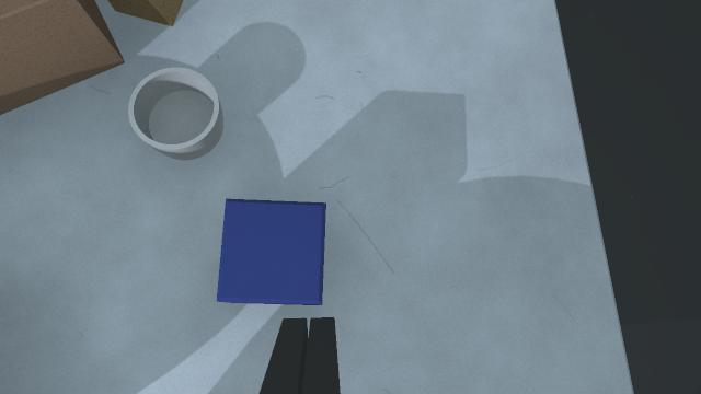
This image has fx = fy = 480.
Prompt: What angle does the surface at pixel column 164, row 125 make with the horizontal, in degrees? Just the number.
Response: 0

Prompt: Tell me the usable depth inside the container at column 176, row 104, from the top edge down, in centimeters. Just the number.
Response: 1.5

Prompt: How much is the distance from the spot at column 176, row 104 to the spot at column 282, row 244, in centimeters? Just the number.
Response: 8.6

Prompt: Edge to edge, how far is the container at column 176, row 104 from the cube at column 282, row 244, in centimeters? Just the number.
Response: 3.0

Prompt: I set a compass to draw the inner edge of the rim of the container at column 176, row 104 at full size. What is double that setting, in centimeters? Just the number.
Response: 3.1

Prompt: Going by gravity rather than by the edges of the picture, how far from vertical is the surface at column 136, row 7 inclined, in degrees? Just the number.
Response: 0

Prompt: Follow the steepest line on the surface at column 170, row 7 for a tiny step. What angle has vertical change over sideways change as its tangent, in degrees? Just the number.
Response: 71

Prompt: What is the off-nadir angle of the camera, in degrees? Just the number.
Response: 14

